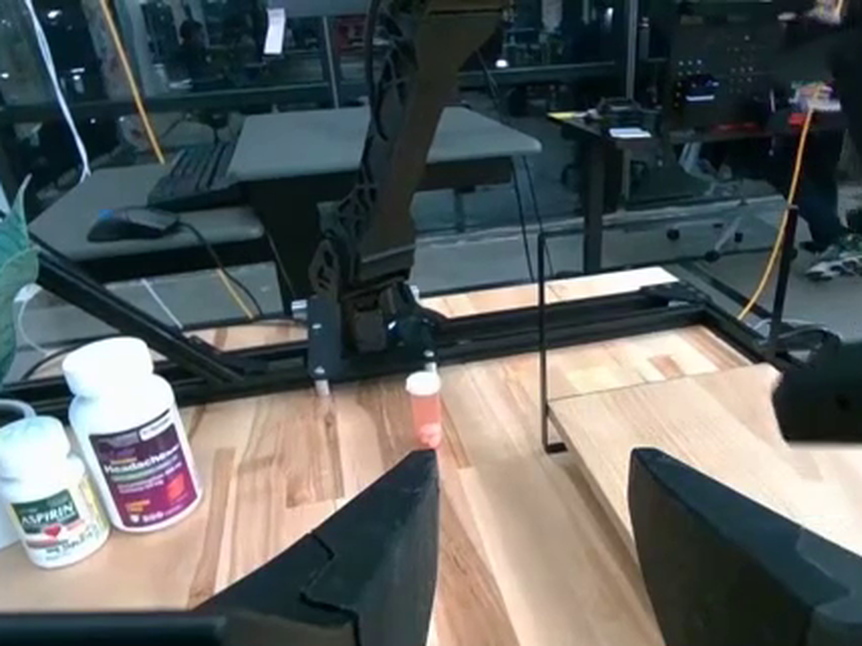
Seen through the back of a slide of this image, which side holds the white cap at (x=109, y=363), left or right?
right
Is it a mistake to think the white cap at (x=109, y=363) is larger in real life than the small white-capped medicine bottle at (x=127, y=423)?
yes
Should the robot plan a wider path for the small white-capped medicine bottle at (x=127, y=423) than for the white cap at (x=109, y=363)?
yes
Which vertical edge of the picture, right or left, is nearest to the small white-capped medicine bottle at (x=127, y=423)?
left
